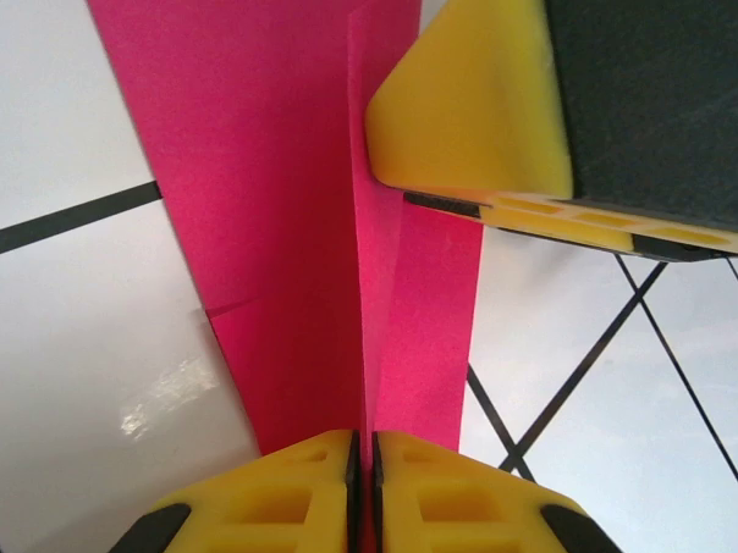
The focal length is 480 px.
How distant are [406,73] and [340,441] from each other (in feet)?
0.205

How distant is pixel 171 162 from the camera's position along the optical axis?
3.92 inches

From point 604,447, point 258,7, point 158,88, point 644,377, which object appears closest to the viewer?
point 158,88

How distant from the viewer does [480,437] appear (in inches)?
5.00

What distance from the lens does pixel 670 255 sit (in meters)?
0.123

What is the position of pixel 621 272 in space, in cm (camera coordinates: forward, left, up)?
(19.1, -9.9, 0.1)

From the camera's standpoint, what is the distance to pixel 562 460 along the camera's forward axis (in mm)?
142

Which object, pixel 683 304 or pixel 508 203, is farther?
pixel 683 304

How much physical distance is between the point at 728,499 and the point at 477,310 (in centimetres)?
14.2

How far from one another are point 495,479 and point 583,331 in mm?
109

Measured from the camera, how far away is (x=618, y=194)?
2.30 inches

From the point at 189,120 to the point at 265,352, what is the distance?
53 mm

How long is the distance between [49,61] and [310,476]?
0.300ft

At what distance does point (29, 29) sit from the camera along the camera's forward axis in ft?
0.299

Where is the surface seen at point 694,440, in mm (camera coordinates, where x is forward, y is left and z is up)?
(187, -126, -63)

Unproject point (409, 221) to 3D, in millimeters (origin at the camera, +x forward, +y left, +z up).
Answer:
(130, -11, 15)

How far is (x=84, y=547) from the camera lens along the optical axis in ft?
0.246

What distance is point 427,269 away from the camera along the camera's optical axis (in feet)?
0.424

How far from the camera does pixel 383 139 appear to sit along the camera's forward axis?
0.085 meters

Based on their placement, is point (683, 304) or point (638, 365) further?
point (683, 304)

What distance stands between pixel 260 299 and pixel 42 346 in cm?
4.0

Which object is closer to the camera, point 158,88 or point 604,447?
point 158,88

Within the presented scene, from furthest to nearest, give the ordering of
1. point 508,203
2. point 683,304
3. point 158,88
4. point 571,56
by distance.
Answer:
point 683,304, point 158,88, point 508,203, point 571,56
